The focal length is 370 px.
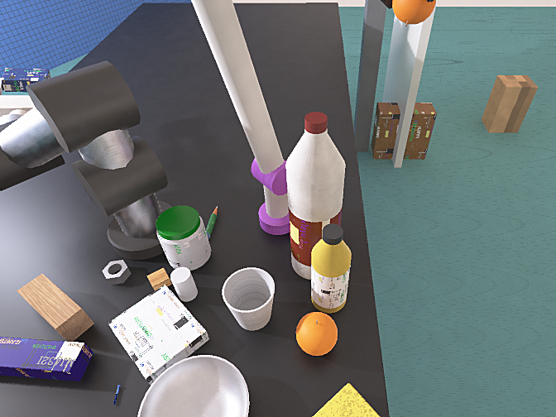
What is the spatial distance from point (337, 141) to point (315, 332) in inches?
22.92

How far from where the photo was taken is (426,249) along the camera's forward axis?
5.628ft

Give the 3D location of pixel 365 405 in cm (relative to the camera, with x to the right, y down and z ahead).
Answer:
(11.9, 26.6, 49.5)

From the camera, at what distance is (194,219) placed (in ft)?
2.182

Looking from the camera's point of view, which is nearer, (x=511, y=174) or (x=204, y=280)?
(x=204, y=280)

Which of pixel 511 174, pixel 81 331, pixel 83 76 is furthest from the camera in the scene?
pixel 511 174

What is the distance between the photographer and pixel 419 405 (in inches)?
48.94

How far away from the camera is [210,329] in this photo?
0.625 metres

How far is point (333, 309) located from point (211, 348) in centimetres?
20.7

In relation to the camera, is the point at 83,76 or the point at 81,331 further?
the point at 81,331

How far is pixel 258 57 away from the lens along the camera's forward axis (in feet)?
4.585

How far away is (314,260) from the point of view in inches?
21.88

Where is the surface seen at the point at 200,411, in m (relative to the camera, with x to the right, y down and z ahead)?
(-0.107, 0.285, 0.533)

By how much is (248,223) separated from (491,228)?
58.97 inches

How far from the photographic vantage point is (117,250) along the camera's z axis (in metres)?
0.734

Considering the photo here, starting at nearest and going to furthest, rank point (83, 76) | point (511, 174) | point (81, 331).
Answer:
1. point (83, 76)
2. point (81, 331)
3. point (511, 174)

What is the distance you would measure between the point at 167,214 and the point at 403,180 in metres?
1.675

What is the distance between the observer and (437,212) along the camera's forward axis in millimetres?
1882

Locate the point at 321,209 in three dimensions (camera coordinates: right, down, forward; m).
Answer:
(0.066, 0.002, 0.552)

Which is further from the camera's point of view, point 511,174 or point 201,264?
point 511,174

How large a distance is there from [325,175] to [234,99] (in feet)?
0.572

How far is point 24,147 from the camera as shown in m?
0.649

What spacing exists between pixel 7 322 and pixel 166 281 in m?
0.264
